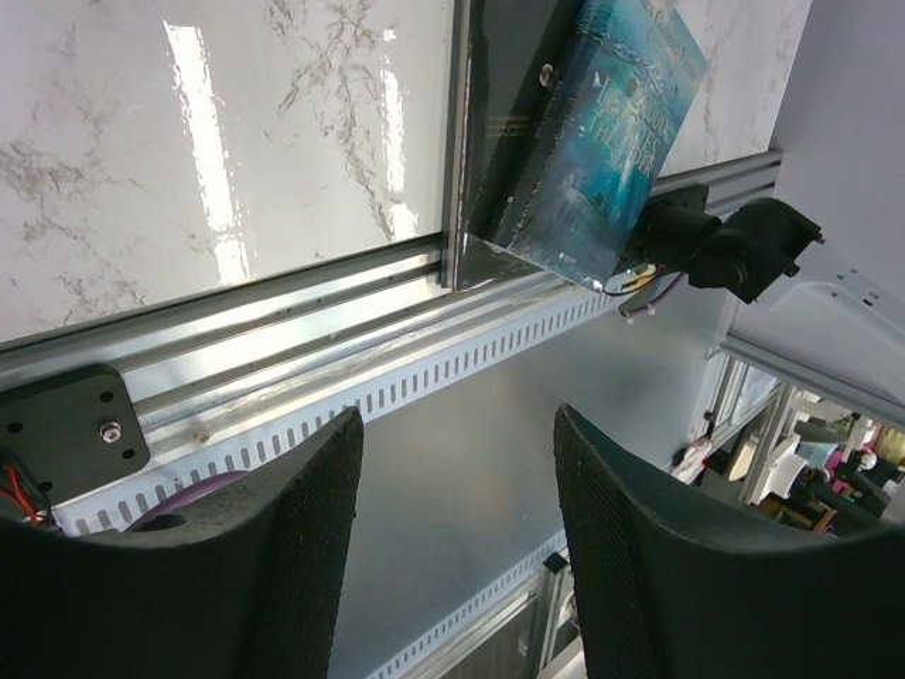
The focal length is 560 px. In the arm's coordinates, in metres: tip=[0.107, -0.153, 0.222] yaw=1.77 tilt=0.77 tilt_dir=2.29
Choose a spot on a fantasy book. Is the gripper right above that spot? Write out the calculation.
Fantasy book: at (632, 64)
Where the gripper would land: (193, 221)
Gap right in the picture ≈ 0.310 m
Gap up in the picture ≈ 0.064 m
Picture right, in the arm's axes = (cos(yaw), sin(yaw)) = (cos(1.77), sin(1.77)) = (-0.198, 0.980)
Picture up, in the arm's axes = (-sin(yaw), cos(yaw)) = (-0.980, -0.198)
Move = gap right · picture right + gap up · picture up = 0.310 · (-0.198, 0.980) + 0.064 · (-0.980, -0.198) = (-0.124, 0.291) m
Target = tip + move = (0.107, -0.153) + (-0.124, 0.291) = (-0.017, 0.138) m
Length of the move = √((-0.124)² + 0.291²) = 0.316 m
Lined up (within 0.02 m)? 0.316 ≥ 0.02, so no
